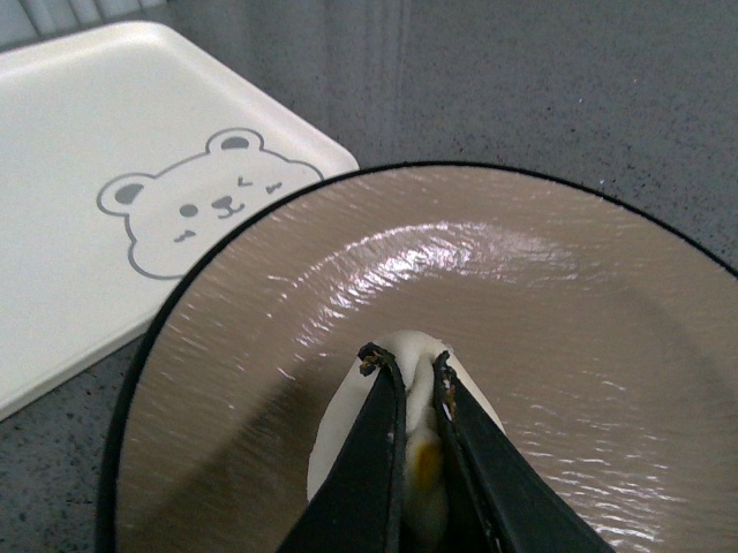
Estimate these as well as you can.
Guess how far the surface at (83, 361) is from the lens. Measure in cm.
roughly 18.3cm
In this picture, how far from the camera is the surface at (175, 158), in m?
roughly 0.274m
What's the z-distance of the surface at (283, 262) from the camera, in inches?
roughly 6.6in
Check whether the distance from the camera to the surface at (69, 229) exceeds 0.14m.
yes
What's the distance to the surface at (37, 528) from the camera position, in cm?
roughly 14.8cm
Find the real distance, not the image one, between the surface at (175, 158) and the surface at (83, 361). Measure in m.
roughly 0.140m
